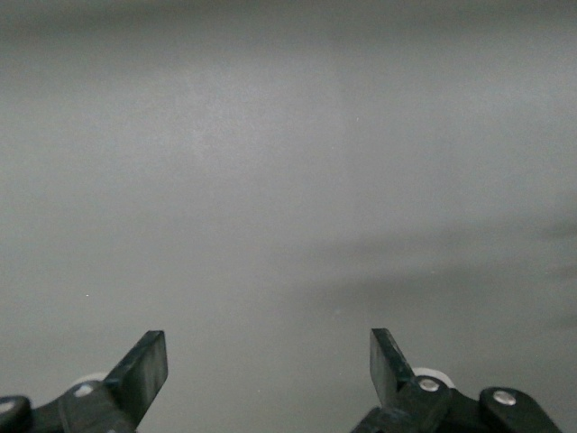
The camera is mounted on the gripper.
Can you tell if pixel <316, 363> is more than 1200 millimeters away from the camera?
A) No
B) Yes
A
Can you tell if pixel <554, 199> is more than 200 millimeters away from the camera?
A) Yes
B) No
A
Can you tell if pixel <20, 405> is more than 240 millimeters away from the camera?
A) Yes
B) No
B
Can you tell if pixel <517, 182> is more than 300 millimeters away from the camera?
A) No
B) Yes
B
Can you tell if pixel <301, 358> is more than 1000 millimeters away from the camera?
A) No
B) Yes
A
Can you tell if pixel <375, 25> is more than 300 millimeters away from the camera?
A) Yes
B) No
A
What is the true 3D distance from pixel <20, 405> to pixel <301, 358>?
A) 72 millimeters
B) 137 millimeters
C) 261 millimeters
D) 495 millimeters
D
